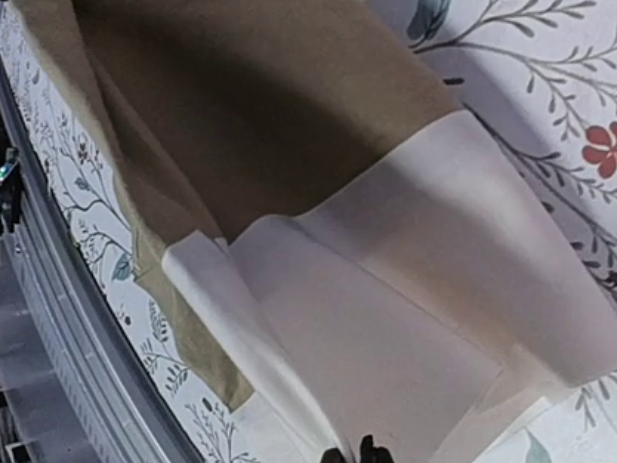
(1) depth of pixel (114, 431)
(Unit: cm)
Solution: 35 cm
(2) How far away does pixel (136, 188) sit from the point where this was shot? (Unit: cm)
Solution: 13 cm
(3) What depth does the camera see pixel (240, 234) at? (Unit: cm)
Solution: 15 cm
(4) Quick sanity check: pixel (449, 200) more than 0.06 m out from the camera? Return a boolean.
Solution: true
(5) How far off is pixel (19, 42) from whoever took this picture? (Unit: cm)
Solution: 46 cm
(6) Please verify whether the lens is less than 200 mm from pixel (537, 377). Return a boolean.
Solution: true
